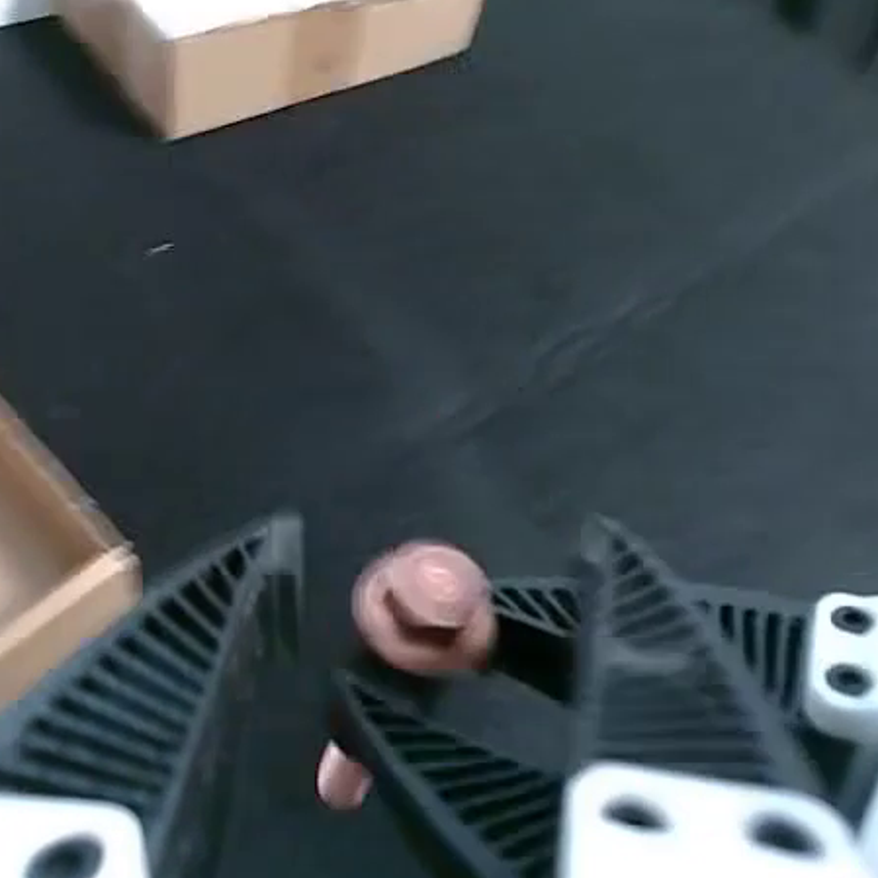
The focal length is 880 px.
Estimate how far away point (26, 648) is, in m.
0.225
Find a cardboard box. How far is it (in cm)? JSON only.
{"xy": [194, 71], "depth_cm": 37.7}
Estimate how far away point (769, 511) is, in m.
0.306
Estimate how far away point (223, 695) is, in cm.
9.8
